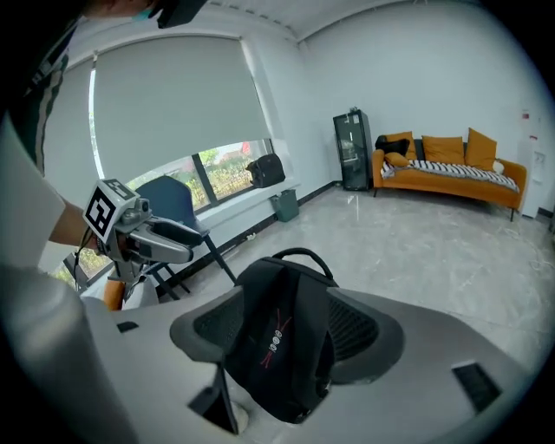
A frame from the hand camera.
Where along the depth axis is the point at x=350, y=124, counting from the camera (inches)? 56.9
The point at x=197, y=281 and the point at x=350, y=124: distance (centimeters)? 267.6
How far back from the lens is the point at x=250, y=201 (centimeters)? 140.3
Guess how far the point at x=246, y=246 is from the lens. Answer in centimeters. 131.7
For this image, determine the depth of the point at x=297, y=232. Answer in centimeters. 127.1
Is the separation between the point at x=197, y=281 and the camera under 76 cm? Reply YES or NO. NO.
